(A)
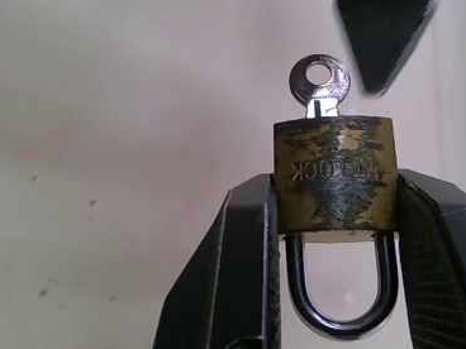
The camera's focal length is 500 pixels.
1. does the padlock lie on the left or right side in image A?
Right.
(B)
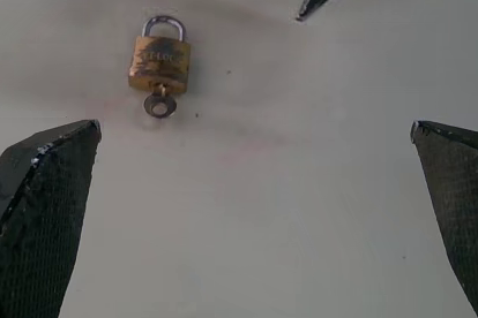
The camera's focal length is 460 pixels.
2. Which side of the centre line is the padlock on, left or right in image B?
Left.
